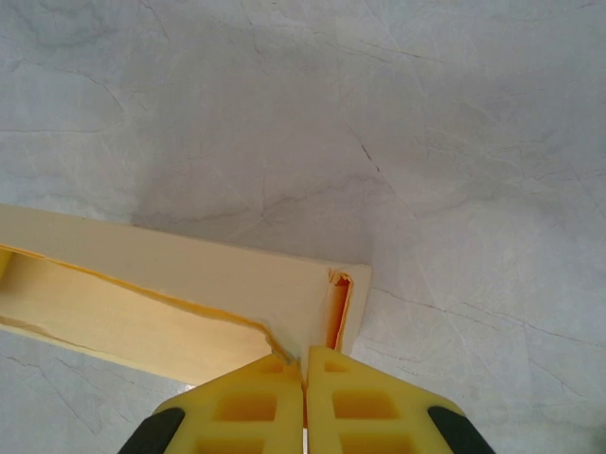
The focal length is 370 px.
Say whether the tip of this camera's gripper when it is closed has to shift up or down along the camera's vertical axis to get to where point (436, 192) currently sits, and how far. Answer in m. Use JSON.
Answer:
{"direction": "up", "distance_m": 0.054}

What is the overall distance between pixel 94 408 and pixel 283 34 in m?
0.264

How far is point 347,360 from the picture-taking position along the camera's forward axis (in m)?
0.081

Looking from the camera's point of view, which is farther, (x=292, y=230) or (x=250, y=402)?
(x=292, y=230)

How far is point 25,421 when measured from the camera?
0.252 meters

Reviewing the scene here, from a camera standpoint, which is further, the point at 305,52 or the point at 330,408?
the point at 305,52

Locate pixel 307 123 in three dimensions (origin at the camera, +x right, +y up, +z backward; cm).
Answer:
(0.5, 6.0, -21.3)

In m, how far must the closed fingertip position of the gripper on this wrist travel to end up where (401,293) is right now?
0.118

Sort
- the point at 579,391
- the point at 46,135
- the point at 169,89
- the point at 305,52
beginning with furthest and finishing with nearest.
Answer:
the point at 46,135 → the point at 169,89 → the point at 305,52 → the point at 579,391

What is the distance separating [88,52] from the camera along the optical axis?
0.251m

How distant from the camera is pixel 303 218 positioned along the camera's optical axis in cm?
21.2

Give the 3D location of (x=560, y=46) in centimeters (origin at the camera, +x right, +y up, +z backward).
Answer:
(13.1, 9.1, -18.4)

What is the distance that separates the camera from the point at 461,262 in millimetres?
191

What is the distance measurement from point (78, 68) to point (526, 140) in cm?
28.2

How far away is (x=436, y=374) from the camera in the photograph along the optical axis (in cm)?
19.2

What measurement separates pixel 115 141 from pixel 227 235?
0.332 ft

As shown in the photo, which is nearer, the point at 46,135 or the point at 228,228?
the point at 228,228

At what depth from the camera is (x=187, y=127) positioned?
0.231 m

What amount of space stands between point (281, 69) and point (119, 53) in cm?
11.4

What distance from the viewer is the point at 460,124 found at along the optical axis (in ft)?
0.636

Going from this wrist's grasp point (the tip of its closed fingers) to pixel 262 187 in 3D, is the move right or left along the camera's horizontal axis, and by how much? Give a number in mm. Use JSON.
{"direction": "left", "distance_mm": 22}

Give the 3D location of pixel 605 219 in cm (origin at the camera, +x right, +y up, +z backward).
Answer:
(14.7, 0.4, -17.7)

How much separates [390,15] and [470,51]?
0.156 feet

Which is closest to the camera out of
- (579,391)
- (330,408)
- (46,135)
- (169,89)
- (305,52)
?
(330,408)

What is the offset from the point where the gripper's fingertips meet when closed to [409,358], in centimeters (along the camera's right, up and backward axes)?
(5.7, -3.4, -10.3)

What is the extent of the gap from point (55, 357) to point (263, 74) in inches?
9.10

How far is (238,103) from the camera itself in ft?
0.734
